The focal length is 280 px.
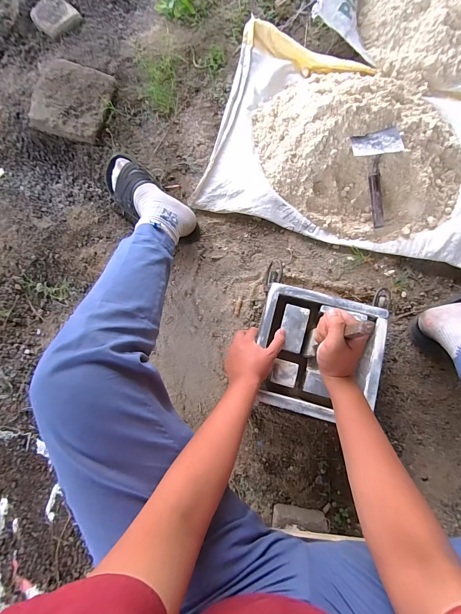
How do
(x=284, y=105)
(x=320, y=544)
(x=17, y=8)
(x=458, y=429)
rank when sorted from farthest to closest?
(x=17, y=8)
(x=284, y=105)
(x=458, y=429)
(x=320, y=544)

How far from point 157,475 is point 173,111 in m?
0.896

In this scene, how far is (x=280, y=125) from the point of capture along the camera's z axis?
729 millimetres

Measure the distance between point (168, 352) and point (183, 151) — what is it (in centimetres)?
55.6

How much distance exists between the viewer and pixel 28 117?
790 millimetres

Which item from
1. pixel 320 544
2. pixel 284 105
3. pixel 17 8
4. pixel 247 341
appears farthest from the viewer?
pixel 17 8

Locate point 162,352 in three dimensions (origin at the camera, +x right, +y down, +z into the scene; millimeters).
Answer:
(-173, 115, 722)

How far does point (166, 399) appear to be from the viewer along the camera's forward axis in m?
0.470

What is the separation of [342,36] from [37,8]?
887 millimetres

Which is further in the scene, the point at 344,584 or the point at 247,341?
the point at 247,341

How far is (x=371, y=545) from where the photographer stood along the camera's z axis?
0.362 metres

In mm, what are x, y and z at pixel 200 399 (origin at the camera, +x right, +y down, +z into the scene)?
(-74, 229, 697)

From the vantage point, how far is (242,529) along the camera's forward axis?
0.405 meters

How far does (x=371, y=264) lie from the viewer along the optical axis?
0.710 m

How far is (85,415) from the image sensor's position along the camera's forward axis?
1.098 feet

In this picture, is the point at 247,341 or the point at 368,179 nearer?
the point at 247,341

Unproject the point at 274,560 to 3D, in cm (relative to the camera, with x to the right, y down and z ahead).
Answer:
(6.1, 35.1, 39.0)

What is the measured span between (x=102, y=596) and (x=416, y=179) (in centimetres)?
87.2

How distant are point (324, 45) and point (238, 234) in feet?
2.042

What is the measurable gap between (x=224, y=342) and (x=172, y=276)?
0.722ft

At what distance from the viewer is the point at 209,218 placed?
2.483 feet

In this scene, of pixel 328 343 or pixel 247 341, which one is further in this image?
pixel 247 341

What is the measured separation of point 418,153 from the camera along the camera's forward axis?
668 millimetres
